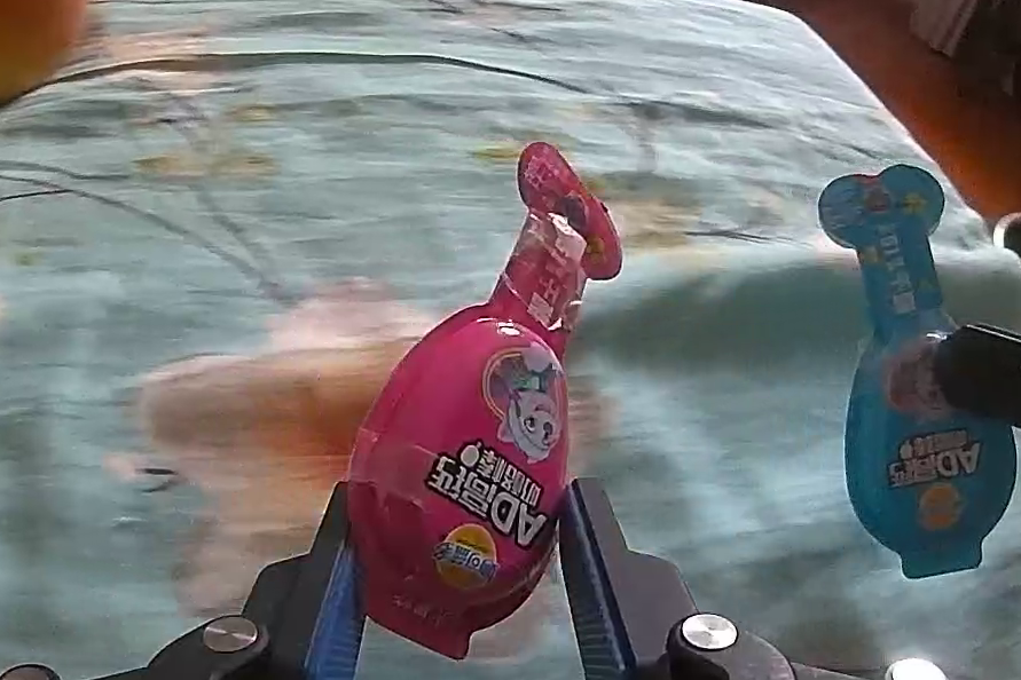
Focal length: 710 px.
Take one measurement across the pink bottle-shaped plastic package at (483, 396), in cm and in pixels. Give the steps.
Real span: about 3.1 cm
Edges: (391, 374), (568, 418)
Span in the image = sqrt((568 - 391)^2 + (418 - 374)^2) = 182 px
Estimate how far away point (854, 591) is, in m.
0.141
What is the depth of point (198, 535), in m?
0.137
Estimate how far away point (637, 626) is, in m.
0.078
